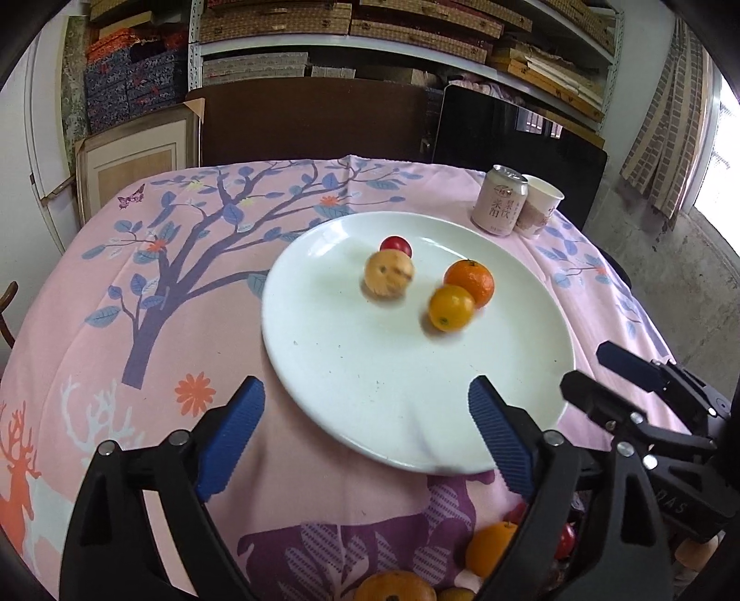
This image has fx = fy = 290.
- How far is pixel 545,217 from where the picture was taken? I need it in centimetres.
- The depth is 34.6cm.
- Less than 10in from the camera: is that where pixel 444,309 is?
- Yes.
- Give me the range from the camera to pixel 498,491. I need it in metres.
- I'd say 0.144m.
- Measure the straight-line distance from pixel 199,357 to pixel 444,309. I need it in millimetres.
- Roughly 187mm in a straight line.
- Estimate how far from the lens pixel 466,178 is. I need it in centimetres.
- The camera is 49.9cm from pixel 466,178.
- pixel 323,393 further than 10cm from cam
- Yes.
